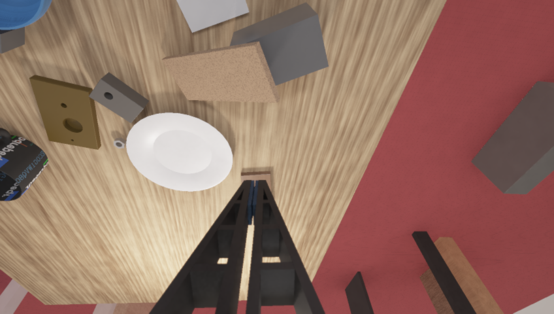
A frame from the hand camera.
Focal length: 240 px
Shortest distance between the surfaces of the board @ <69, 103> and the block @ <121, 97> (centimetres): 0.6 cm
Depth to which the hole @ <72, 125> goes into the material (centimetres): 0.9 cm
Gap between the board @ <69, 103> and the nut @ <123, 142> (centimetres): 2.3 cm
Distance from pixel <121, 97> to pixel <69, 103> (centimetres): 8.5 cm
